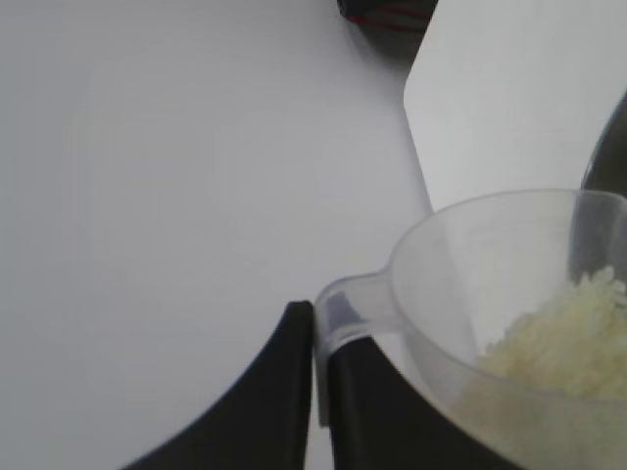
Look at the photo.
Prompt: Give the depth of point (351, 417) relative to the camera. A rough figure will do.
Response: 74 mm.

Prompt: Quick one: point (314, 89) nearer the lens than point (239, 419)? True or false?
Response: False.

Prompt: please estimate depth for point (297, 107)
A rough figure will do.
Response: 787 mm.

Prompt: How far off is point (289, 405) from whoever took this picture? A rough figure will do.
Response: 77 mm.

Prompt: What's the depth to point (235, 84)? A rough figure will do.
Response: 781 mm.

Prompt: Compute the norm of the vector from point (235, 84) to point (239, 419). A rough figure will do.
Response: 757 mm.

